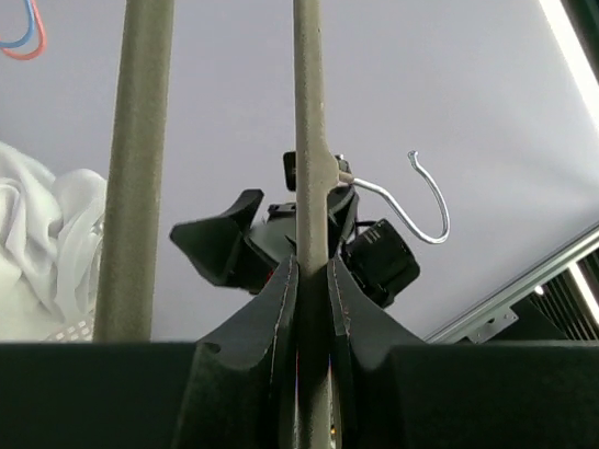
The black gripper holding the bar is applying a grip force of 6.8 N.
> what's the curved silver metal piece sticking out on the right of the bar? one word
hook
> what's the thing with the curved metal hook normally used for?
It's used for hanging up clothes.
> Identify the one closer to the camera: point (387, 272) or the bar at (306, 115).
the bar at (306, 115)
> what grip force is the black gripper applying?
The gripper is applying 6.8 N.
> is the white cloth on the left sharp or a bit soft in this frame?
a bit soft
